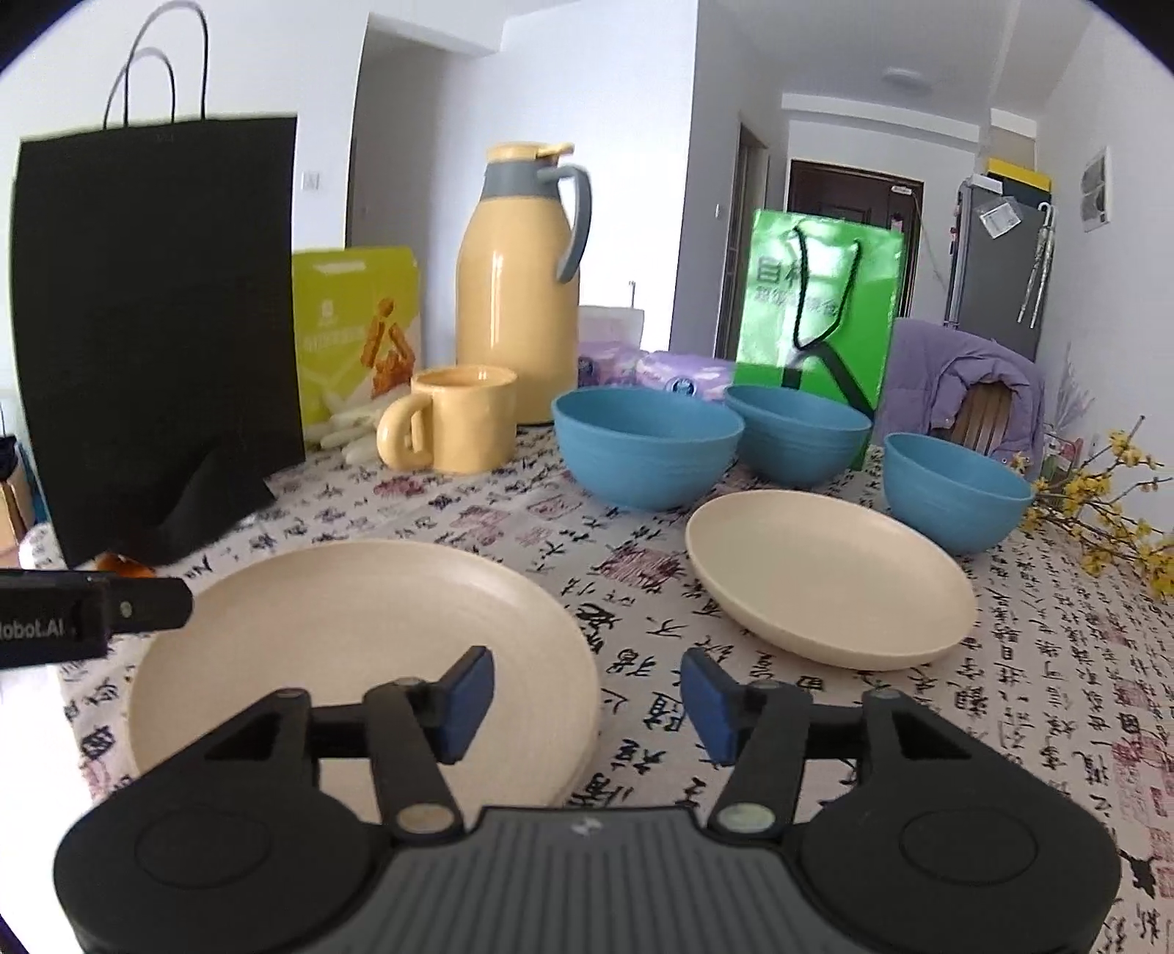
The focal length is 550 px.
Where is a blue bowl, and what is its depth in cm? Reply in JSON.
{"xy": [642, 448], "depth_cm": 35.4}
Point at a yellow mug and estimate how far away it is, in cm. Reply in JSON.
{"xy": [458, 415], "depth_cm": 43.6}
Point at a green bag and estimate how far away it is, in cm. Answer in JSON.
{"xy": [825, 279], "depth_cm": 50.6}
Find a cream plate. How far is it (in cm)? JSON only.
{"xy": [833, 581], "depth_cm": 34.7}
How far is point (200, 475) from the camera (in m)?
0.345
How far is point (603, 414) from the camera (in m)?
0.472
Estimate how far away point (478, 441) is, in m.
0.451
